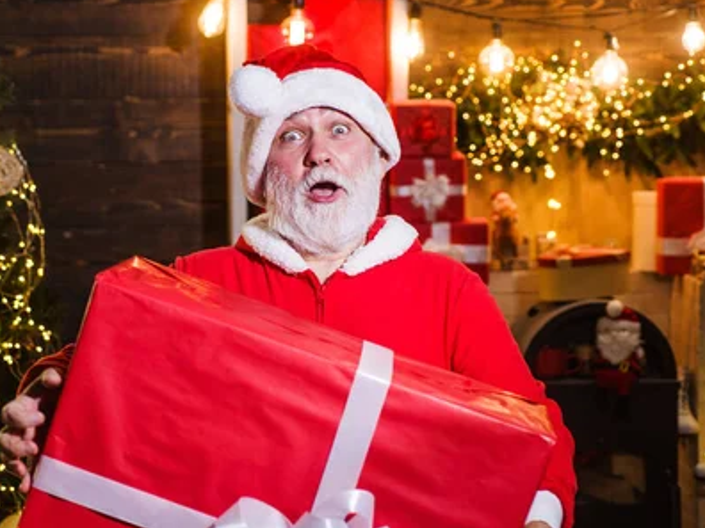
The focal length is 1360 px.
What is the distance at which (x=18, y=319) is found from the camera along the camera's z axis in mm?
3560

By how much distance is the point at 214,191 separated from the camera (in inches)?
183

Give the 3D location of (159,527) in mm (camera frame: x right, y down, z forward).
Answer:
(-242, 331, 1702)

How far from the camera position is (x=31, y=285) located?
3.63m

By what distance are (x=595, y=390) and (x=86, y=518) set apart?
2.69 metres

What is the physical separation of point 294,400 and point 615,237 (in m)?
3.14

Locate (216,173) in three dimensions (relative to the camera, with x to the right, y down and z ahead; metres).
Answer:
(-0.47, -0.31, 4.65)

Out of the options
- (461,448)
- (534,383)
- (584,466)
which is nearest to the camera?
(461,448)

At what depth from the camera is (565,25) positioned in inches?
179

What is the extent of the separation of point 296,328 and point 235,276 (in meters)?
0.54

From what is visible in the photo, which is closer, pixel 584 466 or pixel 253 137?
pixel 253 137

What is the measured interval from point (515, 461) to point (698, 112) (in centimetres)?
311

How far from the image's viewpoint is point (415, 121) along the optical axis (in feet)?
13.7

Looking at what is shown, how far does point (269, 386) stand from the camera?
1.68 meters

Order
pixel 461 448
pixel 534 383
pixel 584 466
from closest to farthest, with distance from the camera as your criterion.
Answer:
pixel 461 448 < pixel 534 383 < pixel 584 466

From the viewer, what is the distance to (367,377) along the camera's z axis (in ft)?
5.46

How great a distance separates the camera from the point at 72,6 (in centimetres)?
454

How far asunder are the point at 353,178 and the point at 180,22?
8.26ft

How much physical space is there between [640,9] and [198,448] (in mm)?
3288

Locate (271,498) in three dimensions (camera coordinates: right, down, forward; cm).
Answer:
(-10, 29, 168)

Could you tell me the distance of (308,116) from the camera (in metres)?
2.28

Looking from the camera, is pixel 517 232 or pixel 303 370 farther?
pixel 517 232

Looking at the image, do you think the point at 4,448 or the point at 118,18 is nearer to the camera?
the point at 4,448
